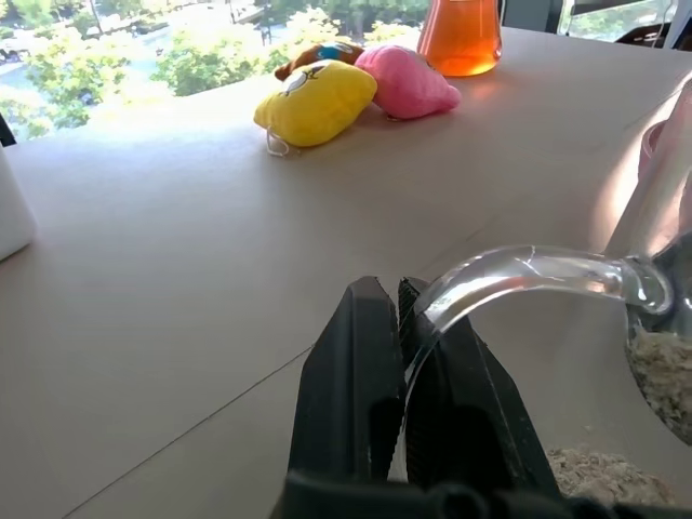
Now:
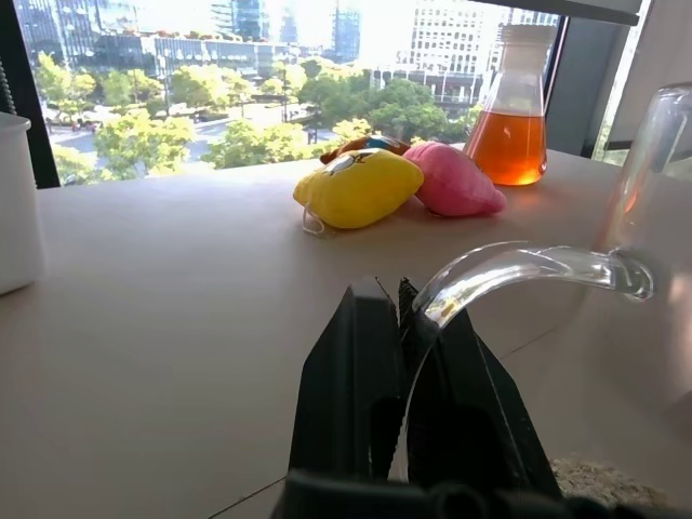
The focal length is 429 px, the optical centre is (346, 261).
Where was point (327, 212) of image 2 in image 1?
[288, 133]
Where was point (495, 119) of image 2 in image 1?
[446, 10]
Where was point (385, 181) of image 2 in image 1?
[340, 94]
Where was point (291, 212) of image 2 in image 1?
[254, 136]
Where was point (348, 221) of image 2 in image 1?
[310, 139]
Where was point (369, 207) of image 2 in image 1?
[328, 123]
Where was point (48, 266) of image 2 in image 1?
[35, 226]
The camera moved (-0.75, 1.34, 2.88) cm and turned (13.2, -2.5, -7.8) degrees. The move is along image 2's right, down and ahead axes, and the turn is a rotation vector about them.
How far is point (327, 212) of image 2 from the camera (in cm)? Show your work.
Match in image 1: (288, 133)
Lens distortion: small
Without the rotation = (288, 133) rotated by (-13.2, 2.5, 7.8) degrees = (320, 230)
Shift in y = 230 - 212 = 18 px
Pixels from centre = 230 - 261 = -31 px
Depth = (focal length × move down - pixels from centre × move ahead) / shift = (429 × 1.34 - (-31) × 2.88) / 18 = (574.86 - (-89.28)) / 18 = 664.14 / 18 = 36.9 cm
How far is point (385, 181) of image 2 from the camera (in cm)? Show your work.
Match in image 1: (340, 94)
Lens distortion: small
Without the rotation = (340, 94) rotated by (-13.2, 2.5, 7.8) degrees = (373, 202)
Shift in y = 202 - 181 = 21 px
Pixels from centre = 202 - 261 = -59 px
Depth = (focal length × move down - pixels from centre × move ahead) / shift = (429 × 1.34 - (-59) × 2.88) / 21 = (574.86 - (-169.92)) / 21 = 744.78 / 21 = 35.5 cm
